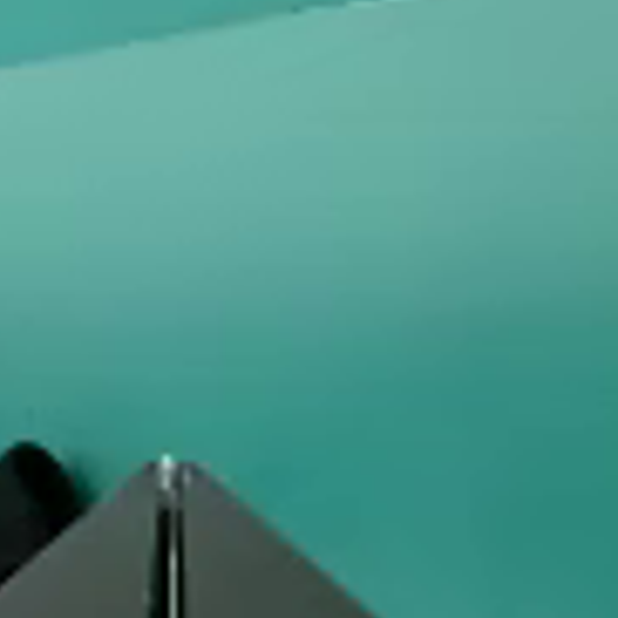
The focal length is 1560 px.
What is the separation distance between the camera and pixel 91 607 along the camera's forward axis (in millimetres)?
128

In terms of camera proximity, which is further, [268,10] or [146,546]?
[268,10]

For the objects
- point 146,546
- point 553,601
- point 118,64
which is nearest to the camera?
point 146,546

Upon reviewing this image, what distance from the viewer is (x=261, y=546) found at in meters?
0.145

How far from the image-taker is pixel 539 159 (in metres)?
0.656

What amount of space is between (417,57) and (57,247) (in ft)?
0.630

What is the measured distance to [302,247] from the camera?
2.246ft

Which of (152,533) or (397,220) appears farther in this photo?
(397,220)

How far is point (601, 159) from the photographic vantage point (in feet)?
2.115

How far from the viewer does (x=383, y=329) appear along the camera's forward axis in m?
0.648

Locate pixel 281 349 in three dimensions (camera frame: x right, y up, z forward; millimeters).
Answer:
(-12, -17, 664)

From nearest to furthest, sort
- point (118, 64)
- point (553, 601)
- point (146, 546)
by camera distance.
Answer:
point (146, 546), point (553, 601), point (118, 64)

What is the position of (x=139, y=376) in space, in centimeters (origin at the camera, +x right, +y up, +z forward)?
(-7.5, -3.0, 68.9)

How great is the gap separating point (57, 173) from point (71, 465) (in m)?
0.164

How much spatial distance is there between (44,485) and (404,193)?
200mm

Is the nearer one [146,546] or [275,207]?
[146,546]

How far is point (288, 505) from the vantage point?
628 millimetres

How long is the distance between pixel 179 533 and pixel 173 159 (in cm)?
60.0

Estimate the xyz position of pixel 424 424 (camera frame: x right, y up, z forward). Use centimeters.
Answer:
(4.4, -4.5, 62.0)

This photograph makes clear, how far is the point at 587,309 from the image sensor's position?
2.018 ft

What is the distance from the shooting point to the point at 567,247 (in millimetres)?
631

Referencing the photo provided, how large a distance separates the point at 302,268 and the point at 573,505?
0.538ft

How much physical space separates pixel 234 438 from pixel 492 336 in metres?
0.114
